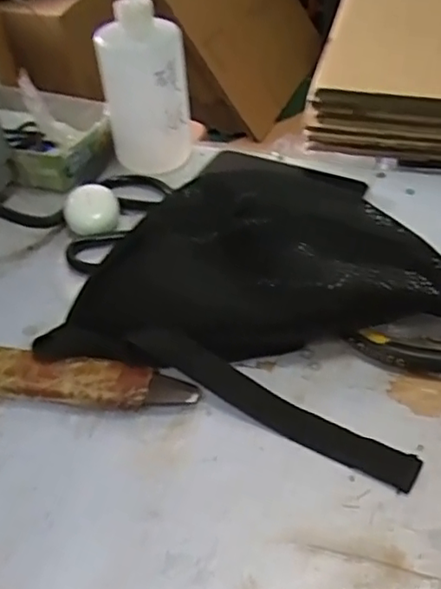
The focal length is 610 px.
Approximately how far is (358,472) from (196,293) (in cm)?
15.9

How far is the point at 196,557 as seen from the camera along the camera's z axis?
335mm

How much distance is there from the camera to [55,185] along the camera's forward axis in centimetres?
61.6

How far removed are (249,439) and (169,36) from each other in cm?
37.9

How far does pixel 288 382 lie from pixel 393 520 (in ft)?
0.36

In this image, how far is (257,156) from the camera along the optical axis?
2.033 feet

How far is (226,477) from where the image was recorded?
0.37m

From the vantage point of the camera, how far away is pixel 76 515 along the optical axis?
35.8 centimetres

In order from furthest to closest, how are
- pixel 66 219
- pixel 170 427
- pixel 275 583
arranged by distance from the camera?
pixel 66 219 → pixel 170 427 → pixel 275 583

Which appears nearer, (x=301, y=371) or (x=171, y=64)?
(x=301, y=371)

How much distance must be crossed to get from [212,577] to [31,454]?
138mm

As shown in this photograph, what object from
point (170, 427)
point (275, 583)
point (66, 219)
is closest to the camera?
point (275, 583)

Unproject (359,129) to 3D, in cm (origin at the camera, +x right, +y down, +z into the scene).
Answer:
(14.0, -16.6, 61.0)

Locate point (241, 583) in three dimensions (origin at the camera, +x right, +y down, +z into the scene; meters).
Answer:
(0.011, 0.150, 0.323)

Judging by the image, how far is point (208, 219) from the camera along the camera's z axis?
0.44 metres

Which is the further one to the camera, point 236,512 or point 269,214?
point 269,214

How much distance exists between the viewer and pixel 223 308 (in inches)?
16.57

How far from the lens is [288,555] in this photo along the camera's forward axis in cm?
33.3

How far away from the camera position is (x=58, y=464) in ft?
1.26

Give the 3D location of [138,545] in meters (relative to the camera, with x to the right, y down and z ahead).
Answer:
(-0.045, 0.137, 0.342)

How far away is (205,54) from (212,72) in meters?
0.08

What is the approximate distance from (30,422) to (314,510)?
0.625ft

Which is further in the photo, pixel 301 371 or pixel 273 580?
pixel 301 371
